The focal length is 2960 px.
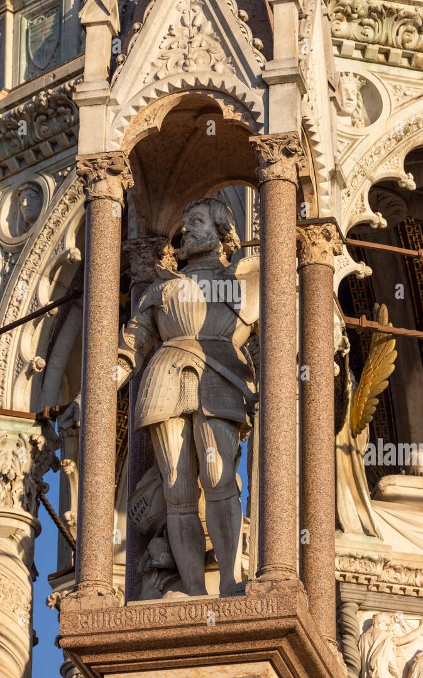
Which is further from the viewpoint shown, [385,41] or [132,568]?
[385,41]

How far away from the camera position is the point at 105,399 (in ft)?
67.3

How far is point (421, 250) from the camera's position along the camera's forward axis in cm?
2609

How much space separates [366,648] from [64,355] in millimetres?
3712

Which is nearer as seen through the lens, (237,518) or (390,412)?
(237,518)

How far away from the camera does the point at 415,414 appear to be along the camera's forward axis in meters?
30.0

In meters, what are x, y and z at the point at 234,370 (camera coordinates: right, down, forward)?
(0.16, 0.22, 21.00)

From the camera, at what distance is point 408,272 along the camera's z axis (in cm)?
2990

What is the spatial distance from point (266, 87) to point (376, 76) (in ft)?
16.4

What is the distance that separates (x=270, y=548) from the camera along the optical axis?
64.7 ft

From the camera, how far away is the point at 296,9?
70.5 ft

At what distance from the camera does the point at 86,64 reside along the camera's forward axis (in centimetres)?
2185

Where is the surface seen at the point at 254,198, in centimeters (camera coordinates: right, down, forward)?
(36, -118, 2484)

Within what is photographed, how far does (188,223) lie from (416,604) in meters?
5.82

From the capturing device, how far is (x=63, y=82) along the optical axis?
26065 millimetres

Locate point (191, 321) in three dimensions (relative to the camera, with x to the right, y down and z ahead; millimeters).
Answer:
(-144, -123, 21140)

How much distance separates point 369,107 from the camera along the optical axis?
26.1 meters

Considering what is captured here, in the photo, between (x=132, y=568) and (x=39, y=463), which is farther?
(x=39, y=463)

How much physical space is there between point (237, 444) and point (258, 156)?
6.76 feet

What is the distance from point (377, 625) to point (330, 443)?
453 centimetres

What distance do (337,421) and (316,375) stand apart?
13.5 ft
